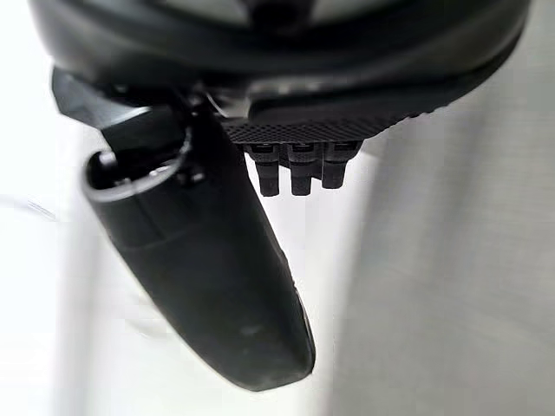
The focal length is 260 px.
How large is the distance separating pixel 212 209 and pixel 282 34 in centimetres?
3.3

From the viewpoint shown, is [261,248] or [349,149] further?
[349,149]

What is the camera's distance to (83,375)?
22.79 inches

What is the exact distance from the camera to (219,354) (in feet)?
0.234

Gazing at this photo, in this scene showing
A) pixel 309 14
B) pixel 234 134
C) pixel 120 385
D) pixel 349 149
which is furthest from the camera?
pixel 120 385

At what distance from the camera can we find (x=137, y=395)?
0.651 meters

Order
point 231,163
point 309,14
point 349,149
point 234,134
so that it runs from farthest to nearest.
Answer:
point 349,149, point 234,134, point 231,163, point 309,14

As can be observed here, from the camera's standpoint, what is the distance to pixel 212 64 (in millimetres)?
47

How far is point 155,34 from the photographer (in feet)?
0.137

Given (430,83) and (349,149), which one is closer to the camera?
(430,83)

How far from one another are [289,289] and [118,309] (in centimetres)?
66.2

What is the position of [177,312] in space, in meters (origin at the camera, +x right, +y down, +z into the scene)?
(-0.025, 0.024, 0.063)

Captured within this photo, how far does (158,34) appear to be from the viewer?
0.137ft

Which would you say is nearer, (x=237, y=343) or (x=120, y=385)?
(x=237, y=343)

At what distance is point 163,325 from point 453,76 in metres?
0.747

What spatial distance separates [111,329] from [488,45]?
0.745 meters

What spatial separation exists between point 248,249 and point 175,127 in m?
0.030

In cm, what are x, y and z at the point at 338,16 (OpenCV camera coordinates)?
(0.8, -2.6, 3.5)

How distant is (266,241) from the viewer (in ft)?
0.216

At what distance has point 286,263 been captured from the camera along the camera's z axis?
0.079 metres

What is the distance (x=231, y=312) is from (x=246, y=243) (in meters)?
0.019

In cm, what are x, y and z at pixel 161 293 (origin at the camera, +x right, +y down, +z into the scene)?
(-2.7, 1.9, 6.0)

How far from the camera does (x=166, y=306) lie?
0.062 m
